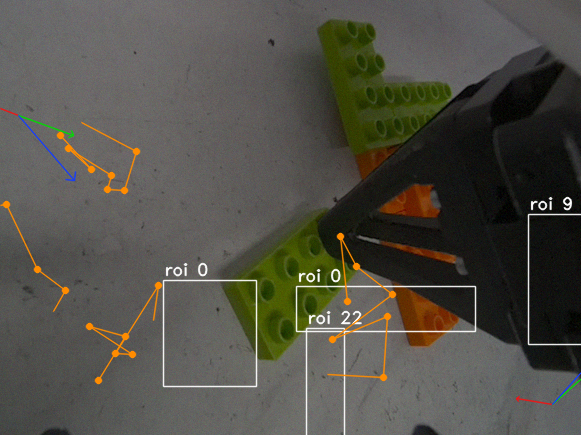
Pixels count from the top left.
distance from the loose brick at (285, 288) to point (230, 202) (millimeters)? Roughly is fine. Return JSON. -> {"result_mm": 38}
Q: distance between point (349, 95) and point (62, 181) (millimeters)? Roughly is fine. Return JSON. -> {"result_mm": 143}
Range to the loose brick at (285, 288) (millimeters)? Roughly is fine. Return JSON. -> {"result_mm": 178}
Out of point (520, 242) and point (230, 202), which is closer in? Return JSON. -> {"result": "point (520, 242)"}
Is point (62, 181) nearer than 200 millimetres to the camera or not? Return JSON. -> {"result": true}
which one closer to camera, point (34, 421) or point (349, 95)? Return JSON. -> {"result": "point (34, 421)"}
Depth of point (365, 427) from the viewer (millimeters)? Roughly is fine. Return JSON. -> {"result_mm": 213}
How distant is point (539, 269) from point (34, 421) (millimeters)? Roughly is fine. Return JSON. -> {"result_mm": 132}
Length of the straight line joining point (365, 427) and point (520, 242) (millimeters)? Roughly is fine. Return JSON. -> {"result_mm": 131}
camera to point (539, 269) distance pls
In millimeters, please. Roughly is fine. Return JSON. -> {"result_mm": 113}
